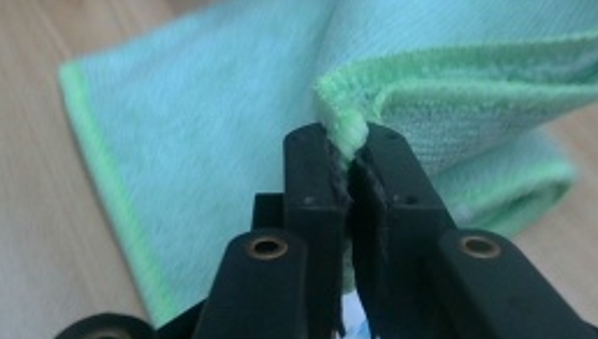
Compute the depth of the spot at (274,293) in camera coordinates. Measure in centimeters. 6.2 centimeters
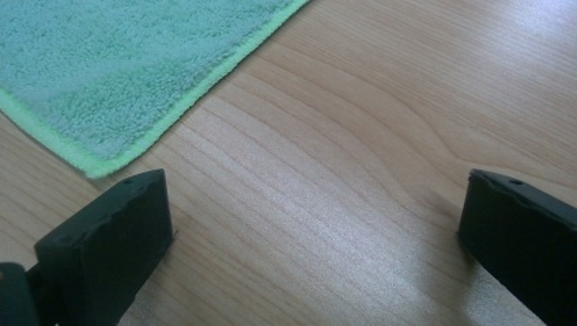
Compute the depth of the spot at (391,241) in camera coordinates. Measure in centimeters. 9.5 centimeters
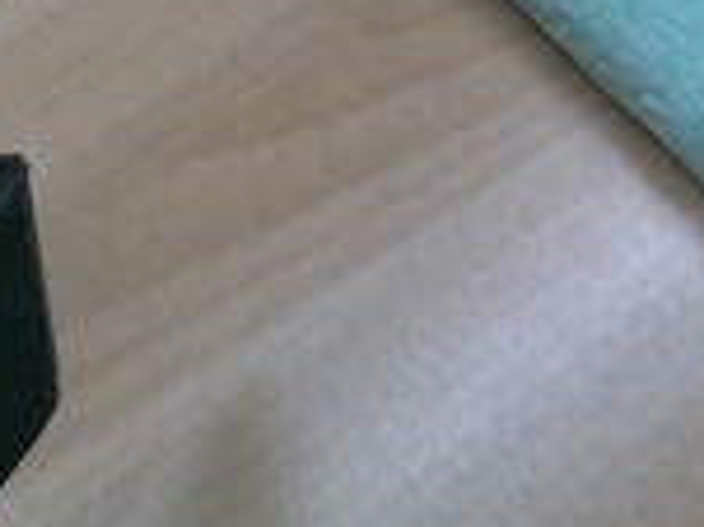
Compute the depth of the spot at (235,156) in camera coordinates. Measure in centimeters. 14.0 centimeters
